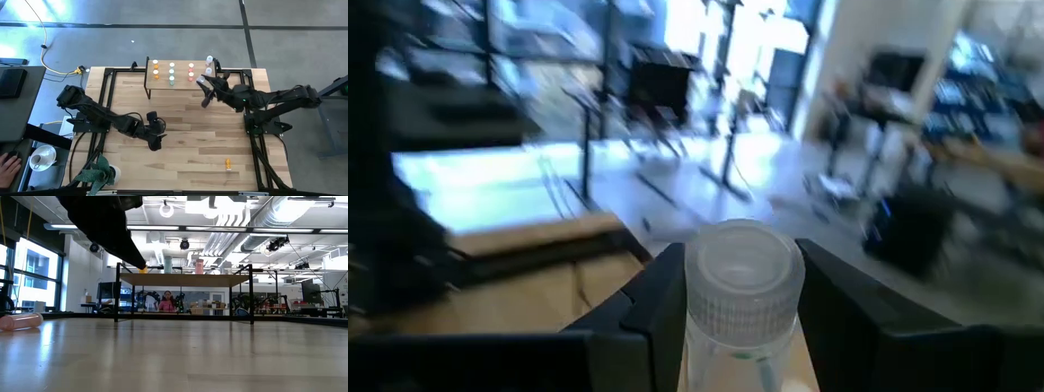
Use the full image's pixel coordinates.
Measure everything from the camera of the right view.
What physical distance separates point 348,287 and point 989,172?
3230 millimetres

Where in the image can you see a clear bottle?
(742, 295)

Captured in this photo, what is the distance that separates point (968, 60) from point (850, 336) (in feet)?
13.028

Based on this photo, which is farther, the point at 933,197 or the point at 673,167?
the point at 673,167

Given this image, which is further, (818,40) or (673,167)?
(818,40)

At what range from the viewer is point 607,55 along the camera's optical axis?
138.82 inches

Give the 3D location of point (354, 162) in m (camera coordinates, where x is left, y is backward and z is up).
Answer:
(0.412, -0.451, 0.041)

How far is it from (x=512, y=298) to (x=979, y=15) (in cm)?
406.6

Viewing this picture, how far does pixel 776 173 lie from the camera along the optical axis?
12.844 ft

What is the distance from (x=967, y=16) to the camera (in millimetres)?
3181

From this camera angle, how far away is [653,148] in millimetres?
3971

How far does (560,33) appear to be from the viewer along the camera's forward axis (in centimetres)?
330.8

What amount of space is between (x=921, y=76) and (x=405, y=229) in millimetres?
3408

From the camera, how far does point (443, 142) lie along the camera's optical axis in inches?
33.34

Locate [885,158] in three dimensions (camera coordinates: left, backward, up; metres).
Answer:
(-1.817, -3.427, 0.357)

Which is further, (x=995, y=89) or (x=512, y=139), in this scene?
(x=995, y=89)

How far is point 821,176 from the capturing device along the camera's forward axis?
3888 mm

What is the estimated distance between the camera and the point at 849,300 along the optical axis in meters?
0.069
